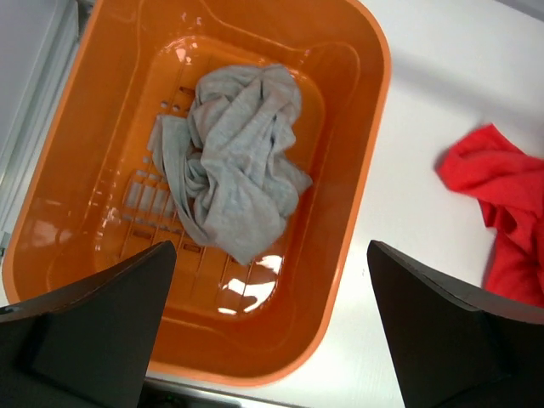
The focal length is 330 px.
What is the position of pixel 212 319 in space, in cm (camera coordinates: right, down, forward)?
(-7.8, 13.8, 41.9)

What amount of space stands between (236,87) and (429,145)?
1.053 ft

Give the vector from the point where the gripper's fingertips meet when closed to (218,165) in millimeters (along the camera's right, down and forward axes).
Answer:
(-58, -64, 204)

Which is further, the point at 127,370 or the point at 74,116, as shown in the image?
the point at 74,116

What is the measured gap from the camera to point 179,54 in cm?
43.4

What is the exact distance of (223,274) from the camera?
17.01 inches

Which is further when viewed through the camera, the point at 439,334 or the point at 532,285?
the point at 532,285

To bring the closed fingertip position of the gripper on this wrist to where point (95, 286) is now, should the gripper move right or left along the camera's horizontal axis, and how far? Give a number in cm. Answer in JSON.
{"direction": "left", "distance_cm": 4.8}

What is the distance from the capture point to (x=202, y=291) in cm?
42.7

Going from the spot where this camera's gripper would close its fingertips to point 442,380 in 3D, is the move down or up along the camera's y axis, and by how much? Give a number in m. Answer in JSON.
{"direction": "down", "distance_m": 0.027}

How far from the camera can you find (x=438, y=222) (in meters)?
0.514

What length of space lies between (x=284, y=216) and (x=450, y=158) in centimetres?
29.1

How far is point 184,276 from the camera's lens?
0.424 m

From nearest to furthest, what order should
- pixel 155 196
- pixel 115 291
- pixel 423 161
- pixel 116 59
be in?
1. pixel 115 291
2. pixel 116 59
3. pixel 155 196
4. pixel 423 161

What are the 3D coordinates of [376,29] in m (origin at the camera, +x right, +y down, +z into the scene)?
(0.101, -0.177, 0.325)

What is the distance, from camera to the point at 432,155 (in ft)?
1.700

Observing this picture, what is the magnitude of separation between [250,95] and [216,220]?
143 millimetres

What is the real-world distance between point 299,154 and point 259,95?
11.3 centimetres

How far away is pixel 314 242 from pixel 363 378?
246mm

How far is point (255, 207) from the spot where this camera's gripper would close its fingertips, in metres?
0.225

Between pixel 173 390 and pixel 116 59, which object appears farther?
pixel 173 390

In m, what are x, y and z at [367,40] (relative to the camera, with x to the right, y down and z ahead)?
(0.095, -0.172, 0.337)

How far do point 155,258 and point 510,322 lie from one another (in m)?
0.111

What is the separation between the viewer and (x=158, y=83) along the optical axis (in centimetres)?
42.9

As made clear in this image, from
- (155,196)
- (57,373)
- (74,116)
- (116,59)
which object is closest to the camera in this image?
(57,373)

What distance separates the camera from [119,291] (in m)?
0.097

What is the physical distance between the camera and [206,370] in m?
0.282
